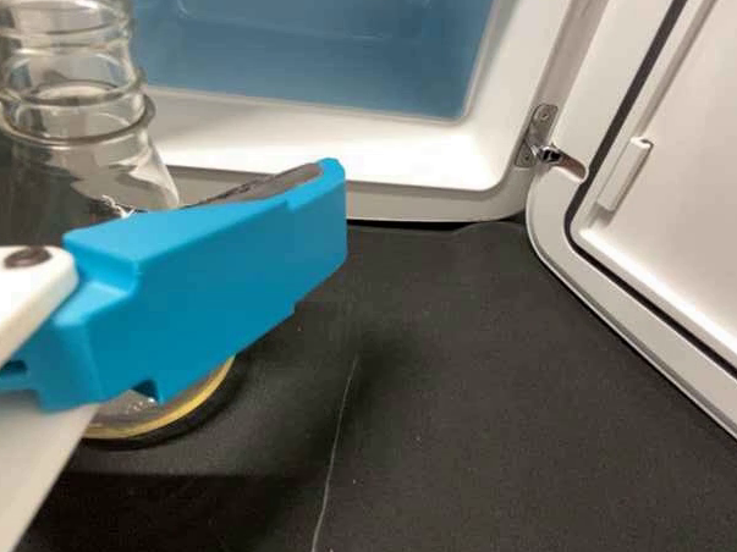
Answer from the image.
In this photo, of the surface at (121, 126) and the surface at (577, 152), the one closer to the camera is the surface at (121, 126).
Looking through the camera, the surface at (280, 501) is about 17.9 cm away.
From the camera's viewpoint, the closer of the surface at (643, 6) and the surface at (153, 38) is the surface at (643, 6).
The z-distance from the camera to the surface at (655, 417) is 23.0 cm.
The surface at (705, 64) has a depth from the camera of 20.8 cm.
